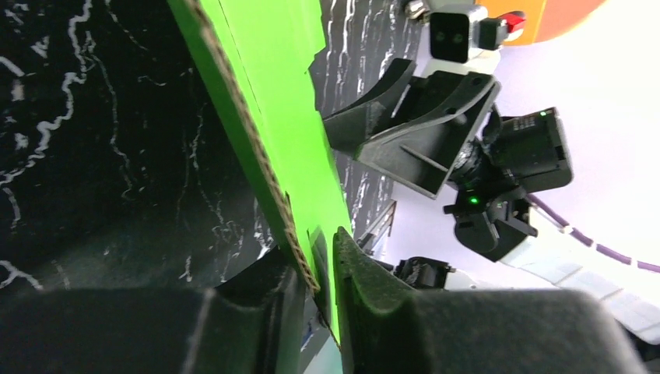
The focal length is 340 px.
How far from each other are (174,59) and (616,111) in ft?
2.40

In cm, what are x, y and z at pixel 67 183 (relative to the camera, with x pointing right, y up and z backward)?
(-9.1, 0.2, -11.8)

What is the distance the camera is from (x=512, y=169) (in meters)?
0.31

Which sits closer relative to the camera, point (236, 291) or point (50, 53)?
point (236, 291)

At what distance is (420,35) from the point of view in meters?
0.65

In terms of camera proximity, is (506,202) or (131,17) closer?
(131,17)

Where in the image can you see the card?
[280, 93]

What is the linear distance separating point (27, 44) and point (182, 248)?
0.363 ft

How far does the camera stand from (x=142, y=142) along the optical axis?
142 mm

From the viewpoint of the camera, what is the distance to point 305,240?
108 millimetres

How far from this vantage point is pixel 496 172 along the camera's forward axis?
34.1cm

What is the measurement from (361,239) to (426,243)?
0.931ft

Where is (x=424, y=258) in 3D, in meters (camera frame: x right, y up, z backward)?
(0.153, -0.104, -0.512)

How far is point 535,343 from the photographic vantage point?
0.03 metres

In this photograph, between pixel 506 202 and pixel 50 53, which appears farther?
pixel 506 202

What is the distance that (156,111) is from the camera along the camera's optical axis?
0.14 metres

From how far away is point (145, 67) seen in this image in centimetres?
13.5

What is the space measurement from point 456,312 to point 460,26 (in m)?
0.30
